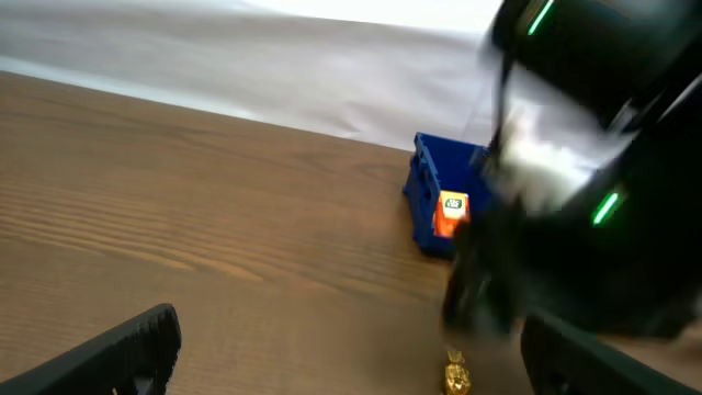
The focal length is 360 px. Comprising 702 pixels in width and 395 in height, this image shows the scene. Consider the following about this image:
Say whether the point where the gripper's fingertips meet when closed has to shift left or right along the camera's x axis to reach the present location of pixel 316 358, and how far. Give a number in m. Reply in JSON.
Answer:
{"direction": "left", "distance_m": 0.020}

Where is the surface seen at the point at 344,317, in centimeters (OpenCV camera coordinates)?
(0.2, 10.1, 30.2)

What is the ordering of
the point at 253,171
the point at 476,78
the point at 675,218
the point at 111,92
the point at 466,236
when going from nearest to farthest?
the point at 675,218 < the point at 466,236 < the point at 253,171 < the point at 476,78 < the point at 111,92

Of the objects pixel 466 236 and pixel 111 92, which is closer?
pixel 466 236

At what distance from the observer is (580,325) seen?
153mm

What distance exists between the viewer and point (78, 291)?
0.274m

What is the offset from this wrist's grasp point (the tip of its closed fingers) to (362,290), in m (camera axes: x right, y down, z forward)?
(0.018, 0.050, 0.235)

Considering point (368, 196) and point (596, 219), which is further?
point (368, 196)

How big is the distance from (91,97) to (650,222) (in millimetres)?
697

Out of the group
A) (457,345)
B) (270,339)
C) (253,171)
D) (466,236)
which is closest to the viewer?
(466,236)

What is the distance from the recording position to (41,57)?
1.851 feet

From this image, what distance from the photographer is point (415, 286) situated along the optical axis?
1.146 feet

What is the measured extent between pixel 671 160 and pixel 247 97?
1.801 ft

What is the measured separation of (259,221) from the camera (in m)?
0.389

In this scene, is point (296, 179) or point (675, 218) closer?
point (675, 218)

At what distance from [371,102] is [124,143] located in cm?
36.0

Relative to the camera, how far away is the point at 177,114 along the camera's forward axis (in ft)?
1.876

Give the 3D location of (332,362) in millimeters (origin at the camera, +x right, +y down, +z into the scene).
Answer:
(-8, 123, 266)

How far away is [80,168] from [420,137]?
0.408 m

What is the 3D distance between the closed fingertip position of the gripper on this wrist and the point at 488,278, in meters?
0.106

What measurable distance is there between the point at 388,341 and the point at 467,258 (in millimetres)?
133

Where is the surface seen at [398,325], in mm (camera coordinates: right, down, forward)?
(48, 109, 306)

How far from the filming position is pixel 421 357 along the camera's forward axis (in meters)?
0.284

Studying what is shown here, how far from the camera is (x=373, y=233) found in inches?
16.16

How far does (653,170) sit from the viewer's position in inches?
5.30

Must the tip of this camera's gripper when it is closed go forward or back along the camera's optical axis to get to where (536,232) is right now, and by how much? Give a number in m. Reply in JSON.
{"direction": "forward", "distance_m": 0.076}

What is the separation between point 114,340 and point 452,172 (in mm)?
460
